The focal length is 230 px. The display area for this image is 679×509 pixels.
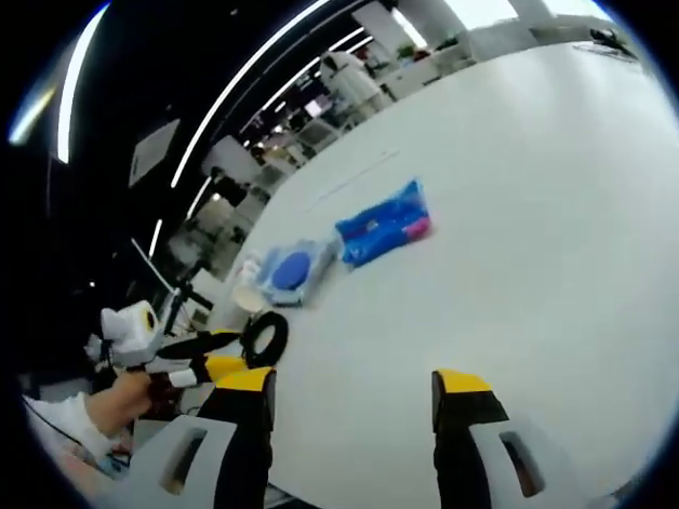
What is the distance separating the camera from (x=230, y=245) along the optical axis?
4.736m

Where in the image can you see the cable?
(265,336)

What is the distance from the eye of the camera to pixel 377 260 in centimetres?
27.5

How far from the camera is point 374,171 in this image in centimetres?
45.9

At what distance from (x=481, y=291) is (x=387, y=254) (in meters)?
0.129

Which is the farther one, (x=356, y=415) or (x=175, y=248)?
(x=175, y=248)

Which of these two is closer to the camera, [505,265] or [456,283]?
[505,265]

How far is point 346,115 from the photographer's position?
271.8 cm

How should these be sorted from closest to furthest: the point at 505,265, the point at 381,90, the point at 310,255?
the point at 505,265, the point at 310,255, the point at 381,90

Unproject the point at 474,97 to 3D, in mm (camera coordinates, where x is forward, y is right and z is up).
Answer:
(385, 318, 387)

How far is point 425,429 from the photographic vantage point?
12.0 cm

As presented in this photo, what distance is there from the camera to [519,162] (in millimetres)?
200

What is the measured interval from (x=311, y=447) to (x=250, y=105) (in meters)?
5.774

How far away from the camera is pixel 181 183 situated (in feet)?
13.929

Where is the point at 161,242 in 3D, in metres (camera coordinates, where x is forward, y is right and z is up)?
(4.338, -4.343, 0.340)

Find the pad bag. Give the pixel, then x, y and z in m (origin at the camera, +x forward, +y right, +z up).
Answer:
(293,270), at (0.392, -0.080, -0.028)

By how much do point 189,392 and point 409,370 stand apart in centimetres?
64.6

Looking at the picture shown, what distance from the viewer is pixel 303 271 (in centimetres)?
36.6

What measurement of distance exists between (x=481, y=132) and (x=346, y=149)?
1.777ft

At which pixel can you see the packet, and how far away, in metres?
[383, 225], 0.293 metres
